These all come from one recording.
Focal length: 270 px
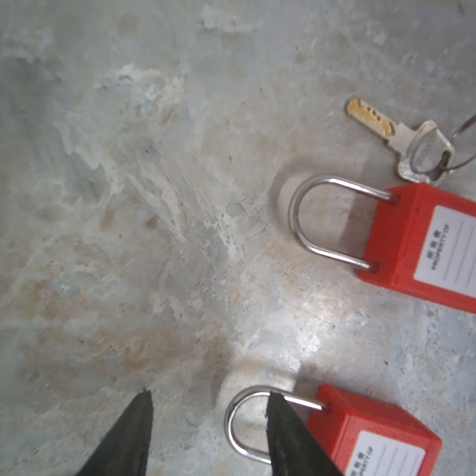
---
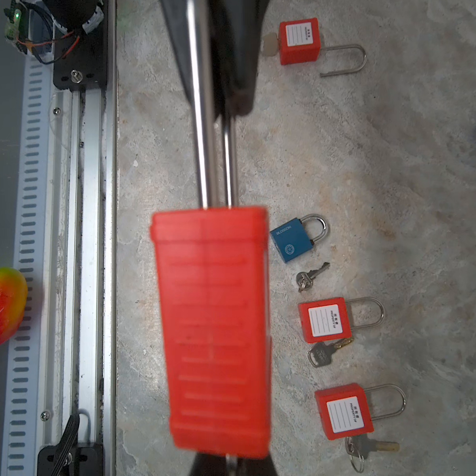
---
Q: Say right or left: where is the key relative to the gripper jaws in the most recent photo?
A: right
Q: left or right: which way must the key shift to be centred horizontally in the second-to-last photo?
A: left
